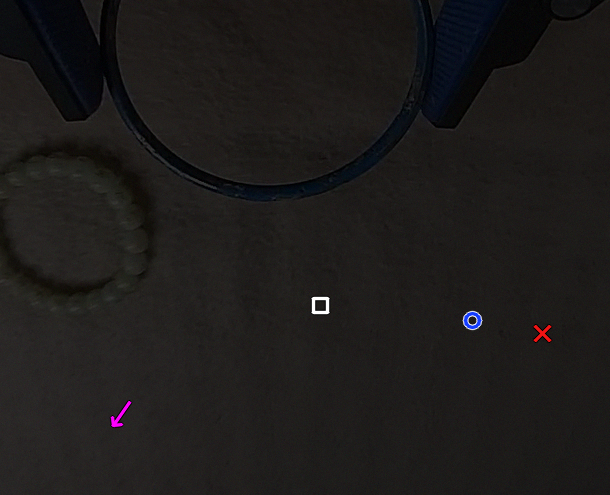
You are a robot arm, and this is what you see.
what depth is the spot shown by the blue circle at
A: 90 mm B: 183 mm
B
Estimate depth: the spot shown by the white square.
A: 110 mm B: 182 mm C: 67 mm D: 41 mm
B
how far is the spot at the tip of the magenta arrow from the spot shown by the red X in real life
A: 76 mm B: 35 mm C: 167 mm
C
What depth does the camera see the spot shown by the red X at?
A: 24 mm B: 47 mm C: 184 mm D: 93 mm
C
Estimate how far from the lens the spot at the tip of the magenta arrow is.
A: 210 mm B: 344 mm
A
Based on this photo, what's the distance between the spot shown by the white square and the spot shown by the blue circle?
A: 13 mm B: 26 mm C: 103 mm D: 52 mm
D
